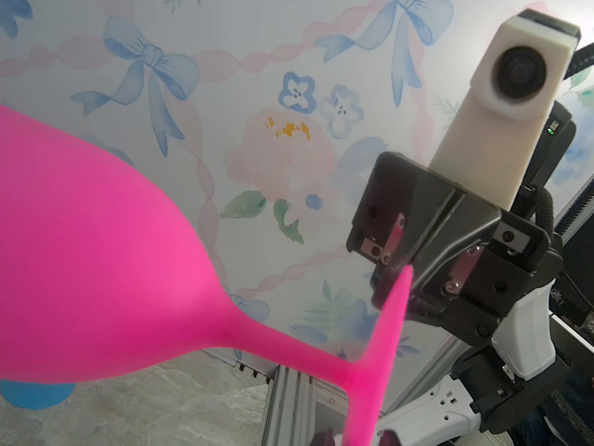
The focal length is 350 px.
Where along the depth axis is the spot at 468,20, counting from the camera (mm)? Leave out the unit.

517

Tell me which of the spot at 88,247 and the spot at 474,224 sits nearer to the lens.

spot at 88,247

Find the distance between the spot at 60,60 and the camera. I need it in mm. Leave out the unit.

619

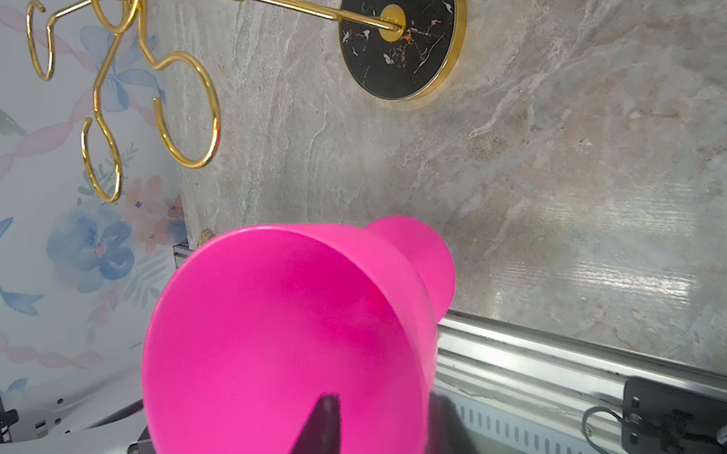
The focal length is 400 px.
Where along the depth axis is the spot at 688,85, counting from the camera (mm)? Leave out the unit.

294

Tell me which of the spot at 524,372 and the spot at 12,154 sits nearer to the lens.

spot at 524,372

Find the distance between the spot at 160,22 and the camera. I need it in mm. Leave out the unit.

722

